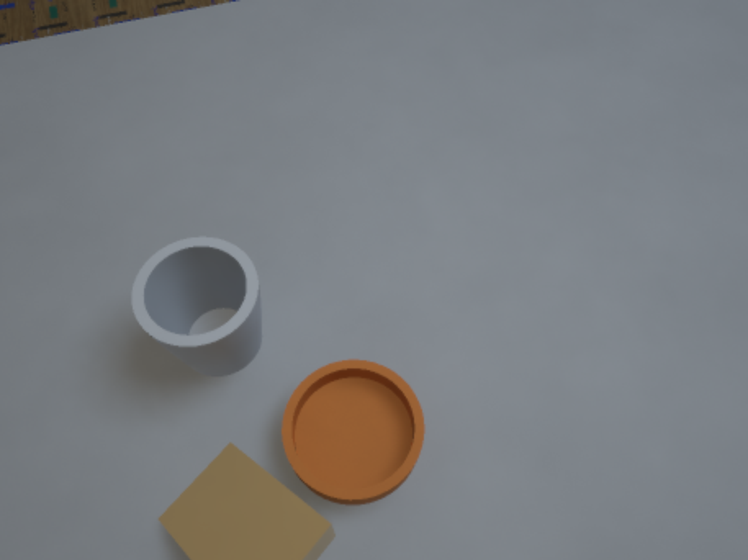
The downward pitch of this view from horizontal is 60°.
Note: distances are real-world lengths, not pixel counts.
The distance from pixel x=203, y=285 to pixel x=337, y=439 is 9.3 cm.
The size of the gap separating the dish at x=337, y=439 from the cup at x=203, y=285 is 2.7 cm.
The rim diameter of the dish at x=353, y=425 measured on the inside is 5.2 cm.
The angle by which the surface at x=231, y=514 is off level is 34°.
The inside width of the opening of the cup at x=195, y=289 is 4.1 cm.
